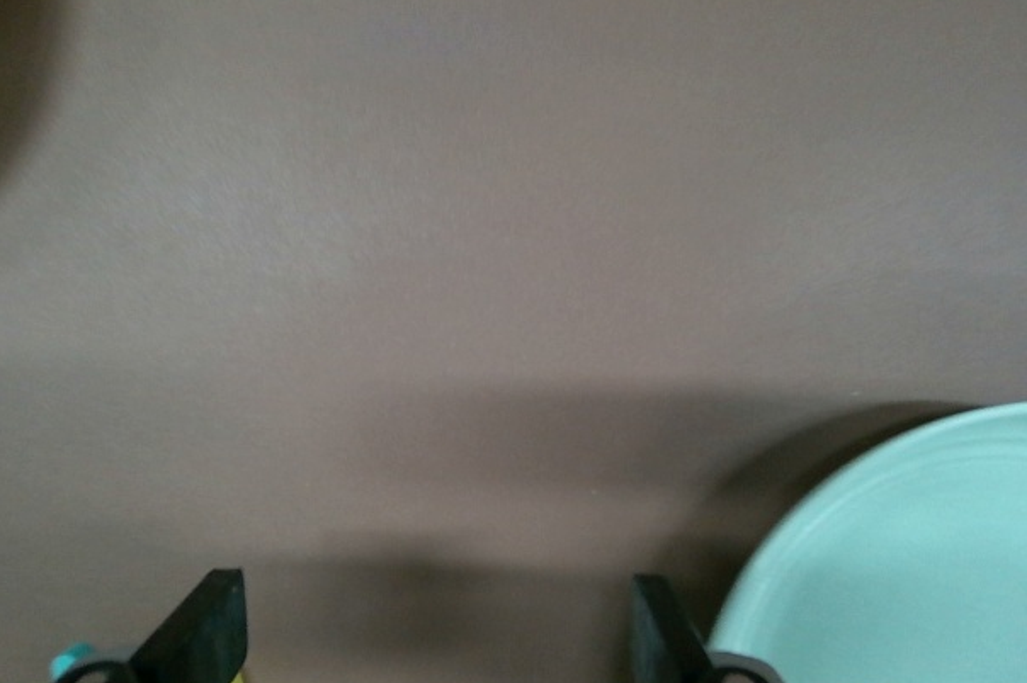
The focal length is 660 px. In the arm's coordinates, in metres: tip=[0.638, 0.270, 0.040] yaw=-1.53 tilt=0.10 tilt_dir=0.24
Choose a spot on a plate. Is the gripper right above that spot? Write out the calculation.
Plate: pixel (885, 587)
Going straight down, the gripper lands at: (454, 536)
Error right in the picture ≈ 0.132 m
Error up in the picture ≈ -0.015 m
Picture right, in the arm's axes = (cos(yaw), sin(yaw)) = (cos(-1.53), sin(-1.53)) = (0.041, -0.999)
Picture up, in the arm's axes = (-sin(yaw), cos(yaw)) = (0.999, 0.041)
Move = error right × picture right + error up × picture up = 0.132 × (0.041, -0.999) + (-0.015) × (0.999, 0.041) = (-0.010, -0.132) m
Target = tip + move = (0.638, 0.270) + (-0.010, -0.132) = (0.628, 0.138) m
Length of the move = √((-0.010)² + (-0.132)²) = 0.132 m
Lined up (within 0.02 m)? 0.132 ≥ 0.02, so no
